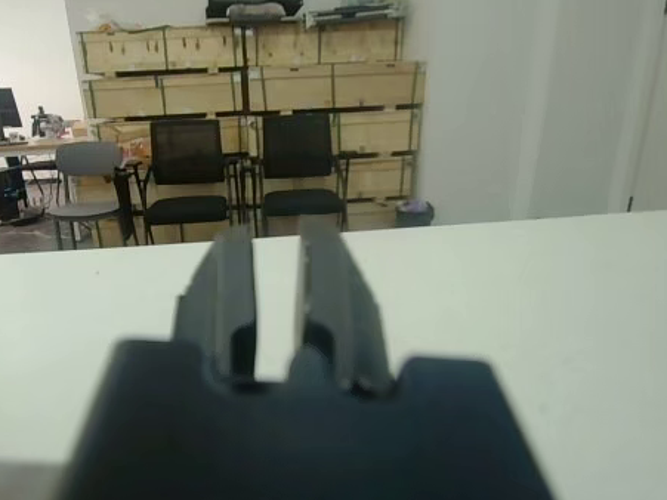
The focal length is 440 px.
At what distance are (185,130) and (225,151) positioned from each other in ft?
1.071

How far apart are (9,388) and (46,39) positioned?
4.854 metres

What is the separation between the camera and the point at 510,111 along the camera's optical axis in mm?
2374

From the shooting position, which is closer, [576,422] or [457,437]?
[457,437]

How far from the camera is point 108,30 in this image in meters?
2.592

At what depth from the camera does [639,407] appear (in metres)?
0.311

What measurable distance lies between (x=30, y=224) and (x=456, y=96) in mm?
3493

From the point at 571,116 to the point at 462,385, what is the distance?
2.474 meters

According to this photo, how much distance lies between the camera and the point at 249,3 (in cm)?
262.8

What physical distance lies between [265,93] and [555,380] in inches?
107.38

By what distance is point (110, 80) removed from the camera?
2.657 meters

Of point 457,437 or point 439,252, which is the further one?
point 439,252

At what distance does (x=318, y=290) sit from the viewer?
0.084 metres

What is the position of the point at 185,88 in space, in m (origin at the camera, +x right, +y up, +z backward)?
(-0.940, 1.035, -2.726)

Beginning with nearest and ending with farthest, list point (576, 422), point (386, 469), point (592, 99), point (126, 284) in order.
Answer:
point (386, 469) → point (576, 422) → point (126, 284) → point (592, 99)

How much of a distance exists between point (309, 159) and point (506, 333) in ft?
7.712

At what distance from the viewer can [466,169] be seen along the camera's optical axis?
8.570 feet

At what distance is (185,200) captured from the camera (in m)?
2.399

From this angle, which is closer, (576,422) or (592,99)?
(576,422)

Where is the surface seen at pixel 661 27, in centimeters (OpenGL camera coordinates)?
(138.0, 94.0, -204.6)

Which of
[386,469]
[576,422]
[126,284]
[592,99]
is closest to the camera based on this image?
[386,469]

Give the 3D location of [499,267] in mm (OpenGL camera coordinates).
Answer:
(198, -21, -560)

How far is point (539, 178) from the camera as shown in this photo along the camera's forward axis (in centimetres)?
231.7
